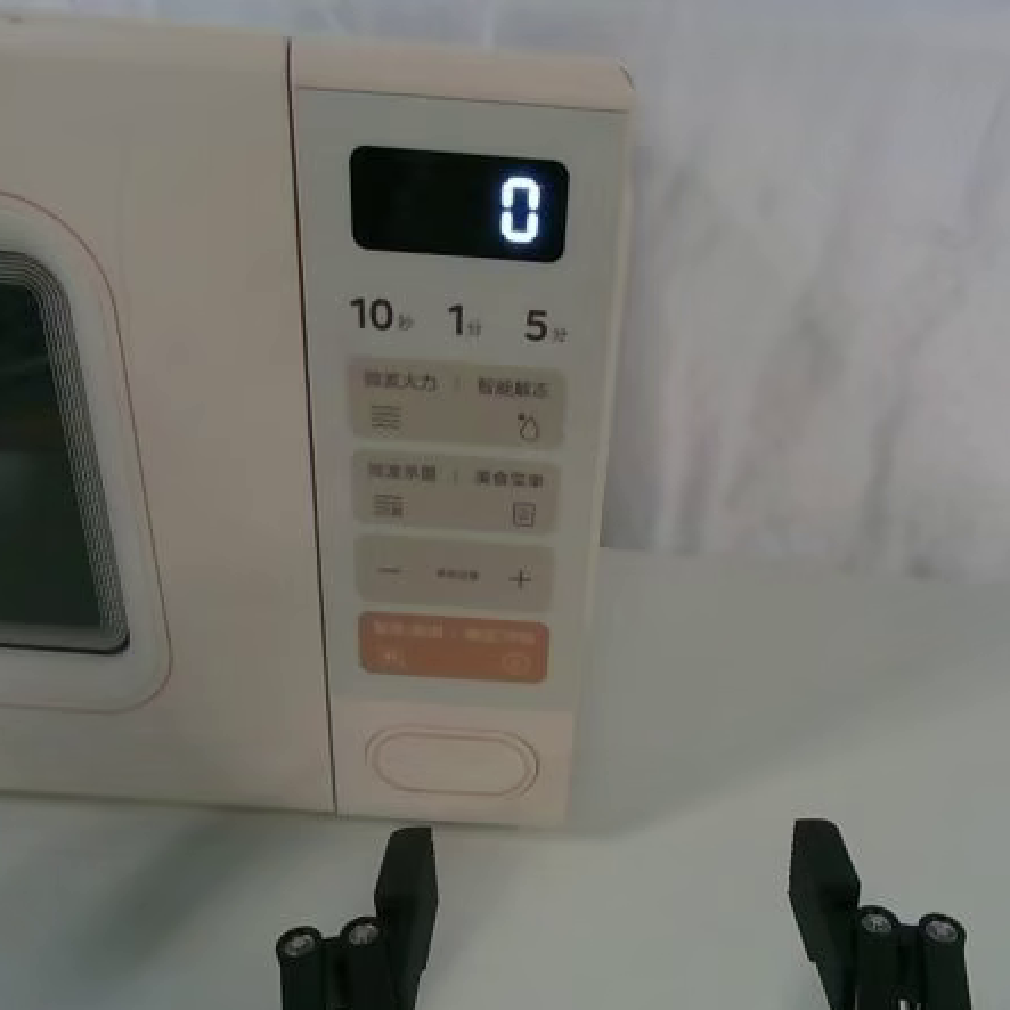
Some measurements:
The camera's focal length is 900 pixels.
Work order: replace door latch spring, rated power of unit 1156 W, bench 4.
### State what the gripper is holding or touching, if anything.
Nothing; the jaws are open and empty.

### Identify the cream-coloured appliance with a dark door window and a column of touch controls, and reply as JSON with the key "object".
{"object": "microwave oven"}

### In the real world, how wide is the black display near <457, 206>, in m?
Best guess: 0.026 m.

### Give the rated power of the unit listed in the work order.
The rated power of the unit is 1156 W.

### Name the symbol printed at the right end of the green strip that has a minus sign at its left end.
The strip is beige, not green; a plus sign.

